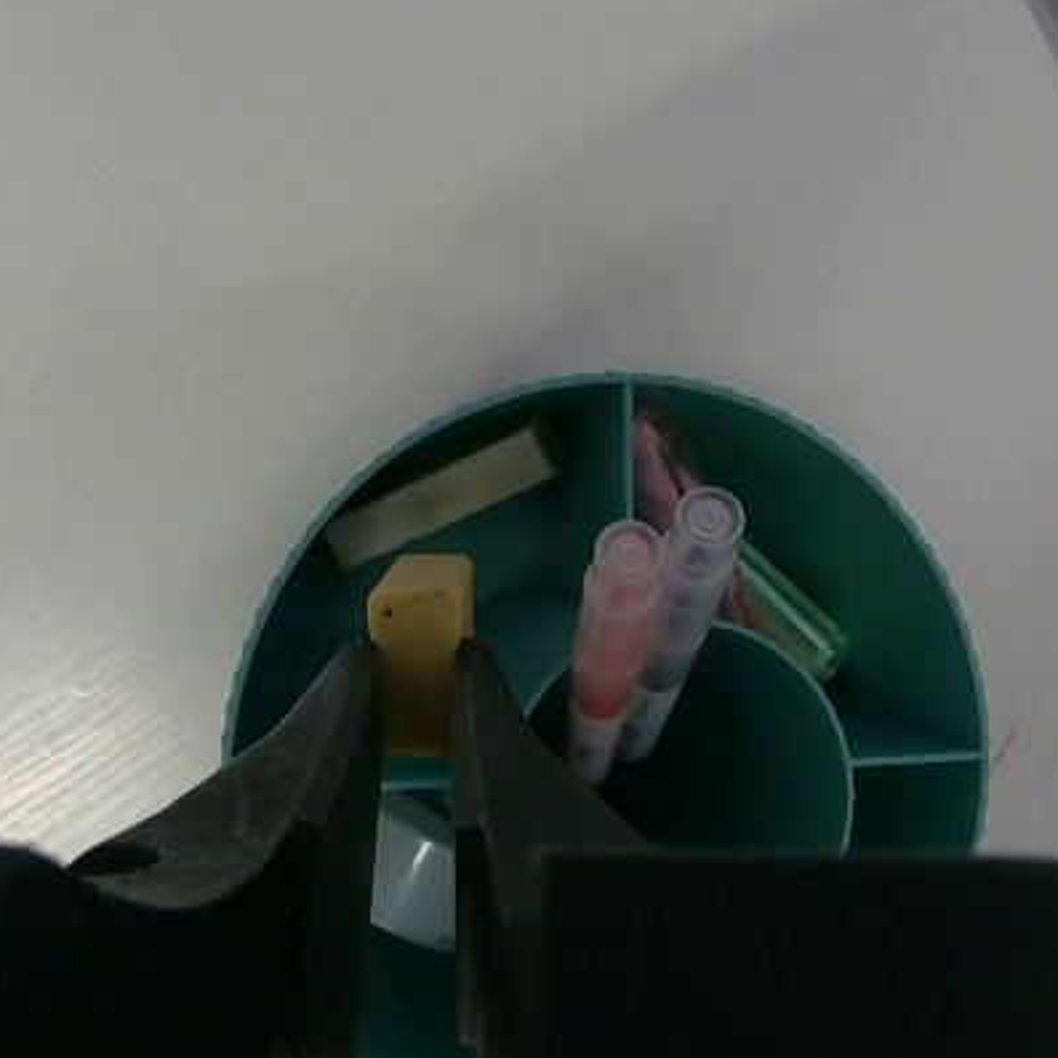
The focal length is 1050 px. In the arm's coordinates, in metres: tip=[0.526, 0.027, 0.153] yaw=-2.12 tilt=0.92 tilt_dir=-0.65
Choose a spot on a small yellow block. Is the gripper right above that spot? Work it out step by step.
Small yellow block: pixel (419, 614)
Going straight down, the gripper lands at: (416, 670)
Error right in the picture ≈ 0.000 m
Error up in the picture ≈ 0.008 m
Picture right, in the arm's axes = (cos(yaw), sin(yaw)) = (cos(-2.12), sin(-2.12)) = (-0.522, -0.853)
Picture up, in the arm's axes = (-sin(yaw), cos(yaw)) = (0.853, -0.522)
Move = error right × picture right + error up × picture up = 0.000 × (-0.522, -0.853) + 0.008 × (0.853, -0.522) = (0.007, -0.004) m
Goal = tip + move = (0.526, 0.027) + (0.007, -0.004) = (0.533, 0.023) m
Length of the move = √(0.007² + (-0.004)²) = 0.008 m
Lined up (within 0.02 m)? 0.008 < 0.02, so yes
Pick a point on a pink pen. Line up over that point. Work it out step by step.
Pink pen: pixel (616, 624)
Going straight down, the gripper lands at: (416, 670)
Error right in the picture ≈ 0.024 m
Error up in the picture ≈ 0.007 m
Picture right, in the arm's axes = (cos(yaw), sin(yaw)) = (cos(-2.12), sin(-2.12)) = (-0.522, -0.853)
Picture up, in the arm's axes = (-sin(yaw), cos(yaw)) = (0.853, -0.522)
Move = error right × picture right + error up × picture up = 0.024 × (-0.522, -0.853) + 0.007 × (0.853, -0.522) = (-0.007, -0.024) m
Goal = tip + move = (0.526, 0.027) + (-0.007, -0.024) = (0.519, 0.003) m
Length of the move = √((-0.007)² + (-0.024)²) = 0.025 m
Lined up before moving (within 0.02 m)? 0.025 ≥ 0.02, so no
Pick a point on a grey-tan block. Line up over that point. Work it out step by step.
Grey-tan block: pixel (435, 497)
Going straight down, the gripper lands at: (416, 670)
Error right in the picture ≈ 0.010 m
Error up in the picture ≈ 0.031 m
Picture right, in the arm's axes = (cos(yaw), sin(yaw)) = (cos(-2.12), sin(-2.12)) = (-0.522, -0.853)
Picture up, in the arm's axes = (-sin(yaw), cos(yaw)) = (0.853, -0.522)
Move = error right × picture right + error up × picture up = 0.010 × (-0.522, -0.853) + 0.031 × (0.853, -0.522) = (0.021, -0.025) m
Goal = tip + move = (0.526, 0.027) + (0.021, -0.025) = (0.547, 0.002) m
Length of the move = √(0.021² + (-0.025)²) = 0.033 m
Lined up before moving (within 0.02 m)? 0.033 ≥ 0.02, so no
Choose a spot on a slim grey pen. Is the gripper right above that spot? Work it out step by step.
Slim grey pen: pixel (688, 584)
Going straight down, the gripper lands at: (416, 670)
Error right in the picture ≈ 0.033 m
Error up in the picture ≈ 0.012 m
Picture right, in the arm's axes = (cos(yaw), sin(yaw)) = (cos(-2.12), sin(-2.12)) = (-0.522, -0.853)
Picture up, in the arm's axes = (-sin(yaw), cos(yaw)) = (0.853, -0.522)
Move = error right × picture right + error up × picture up = 0.033 × (-0.522, -0.853) + 0.012 × (0.853, -0.522) = (-0.007, -0.034) m
Goal = tip + move = (0.526, 0.027) + (-0.007, -0.034) = (0.519, -0.007) m
Length of the move = √((-0.007)² + (-0.034)²) = 0.035 m
Lined up (within 0.02 m)? 0.035 ≥ 0.02, so no
